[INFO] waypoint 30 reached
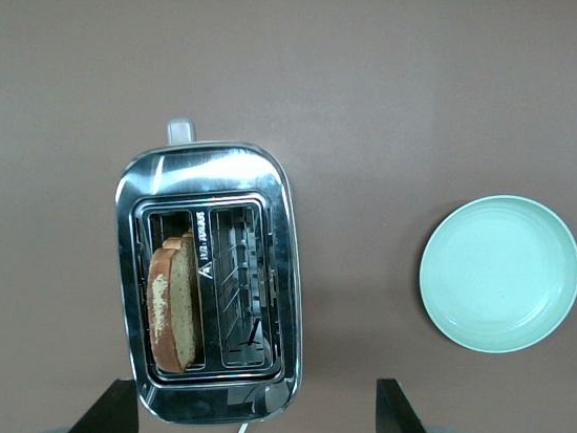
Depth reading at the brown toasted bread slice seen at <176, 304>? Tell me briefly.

About 31.2 cm.

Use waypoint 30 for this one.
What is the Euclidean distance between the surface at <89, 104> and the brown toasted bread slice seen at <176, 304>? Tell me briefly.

About 34.0 cm apart.

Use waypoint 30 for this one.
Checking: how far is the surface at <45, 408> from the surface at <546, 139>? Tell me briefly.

Roughly 75.0 cm in a straight line.

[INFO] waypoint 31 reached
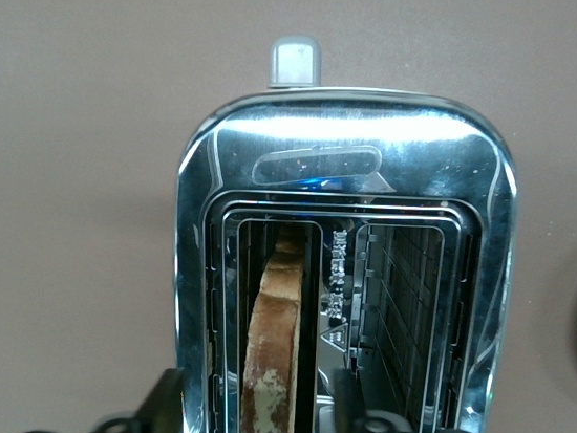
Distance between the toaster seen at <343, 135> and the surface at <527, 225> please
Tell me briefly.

Somewhere around 26.4 cm.

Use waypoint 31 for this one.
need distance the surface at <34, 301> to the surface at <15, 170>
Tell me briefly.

roughly 12.8 cm

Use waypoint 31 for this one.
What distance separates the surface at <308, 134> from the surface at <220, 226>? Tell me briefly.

roughly 5.5 cm

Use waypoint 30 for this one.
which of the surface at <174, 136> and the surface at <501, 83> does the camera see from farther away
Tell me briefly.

The more distant is the surface at <501, 83>.

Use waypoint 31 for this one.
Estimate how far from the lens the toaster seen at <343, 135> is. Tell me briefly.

About 16.6 cm from the camera.

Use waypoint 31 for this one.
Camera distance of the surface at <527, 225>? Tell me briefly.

Roughly 35.1 cm from the viewpoint.

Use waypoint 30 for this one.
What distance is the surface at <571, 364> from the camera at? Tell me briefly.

The camera is 52.8 cm from the surface at <571, 364>.

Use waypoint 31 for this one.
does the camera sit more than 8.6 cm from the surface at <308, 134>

Yes

